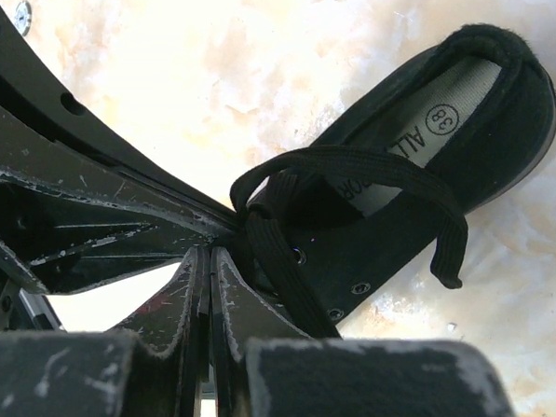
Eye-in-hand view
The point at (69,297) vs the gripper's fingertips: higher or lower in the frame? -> Lower
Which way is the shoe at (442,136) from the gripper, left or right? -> Right
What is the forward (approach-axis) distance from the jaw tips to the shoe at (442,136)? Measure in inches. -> 1.6 in
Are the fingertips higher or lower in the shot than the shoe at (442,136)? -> Lower
